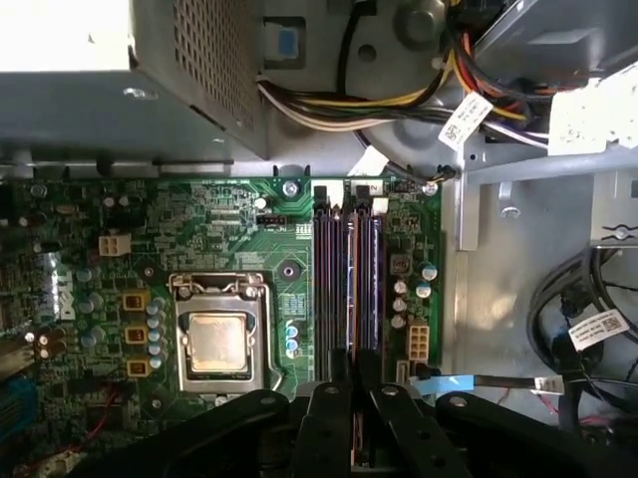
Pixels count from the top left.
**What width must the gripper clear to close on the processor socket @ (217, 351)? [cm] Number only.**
3.1

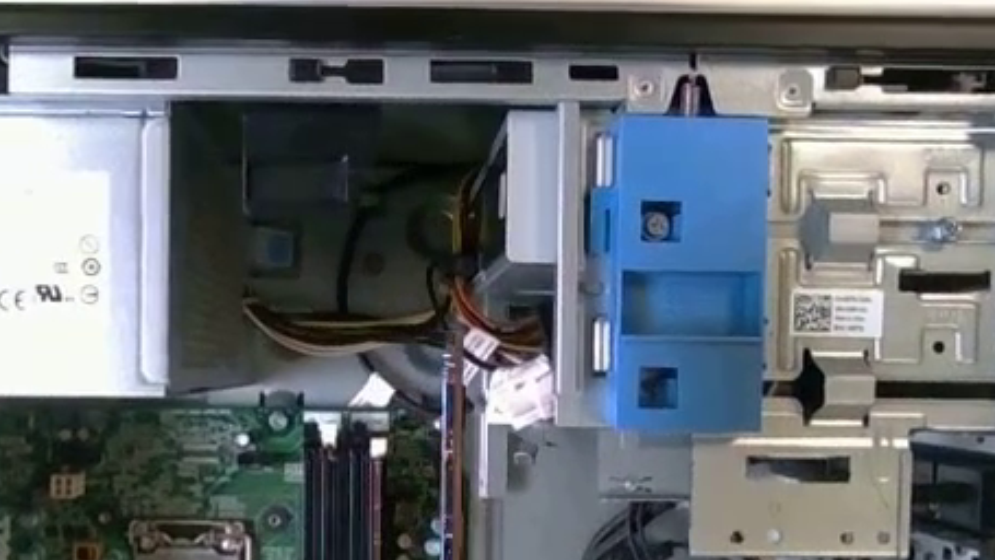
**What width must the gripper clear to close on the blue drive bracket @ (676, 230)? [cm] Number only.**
4.2

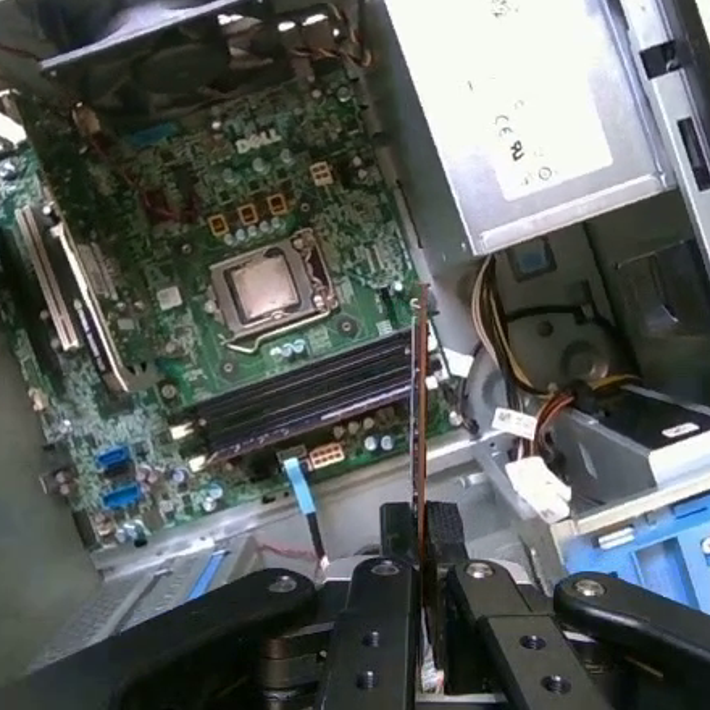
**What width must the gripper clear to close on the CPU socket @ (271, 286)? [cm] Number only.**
4.8

